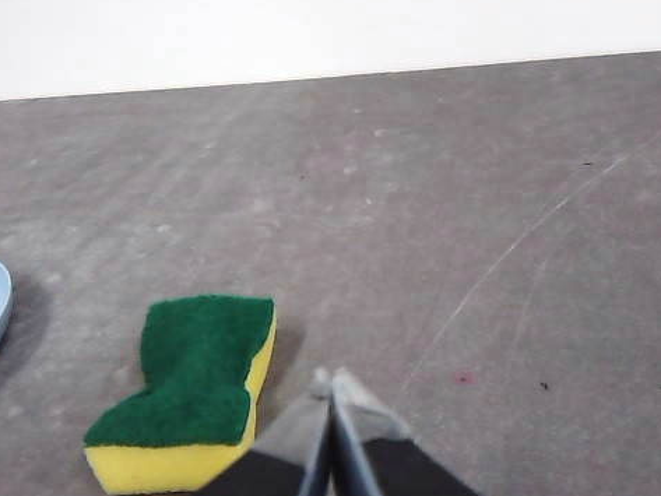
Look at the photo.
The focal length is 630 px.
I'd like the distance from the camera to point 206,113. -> About 701 mm.
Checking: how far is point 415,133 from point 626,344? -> About 318 mm.
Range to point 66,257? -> About 454 mm.
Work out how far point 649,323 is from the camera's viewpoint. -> About 318 mm.
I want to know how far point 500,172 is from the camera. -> About 487 mm.
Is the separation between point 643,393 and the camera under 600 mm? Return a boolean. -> True
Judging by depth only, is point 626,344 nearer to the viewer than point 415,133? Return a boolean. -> True
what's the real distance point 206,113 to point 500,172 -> About 355 mm.
